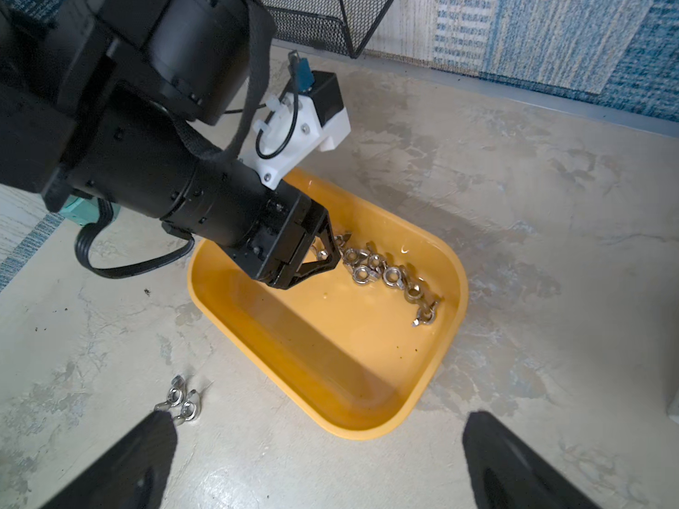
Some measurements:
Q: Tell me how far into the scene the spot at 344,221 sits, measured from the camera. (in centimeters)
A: 33.9 cm
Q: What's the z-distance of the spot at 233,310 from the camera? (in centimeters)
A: 33.6 cm
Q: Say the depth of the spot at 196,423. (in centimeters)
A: 31.0 cm
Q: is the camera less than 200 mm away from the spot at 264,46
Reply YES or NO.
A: YES
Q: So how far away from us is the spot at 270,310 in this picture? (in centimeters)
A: 33.9 cm
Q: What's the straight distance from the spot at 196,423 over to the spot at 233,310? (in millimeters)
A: 112 mm
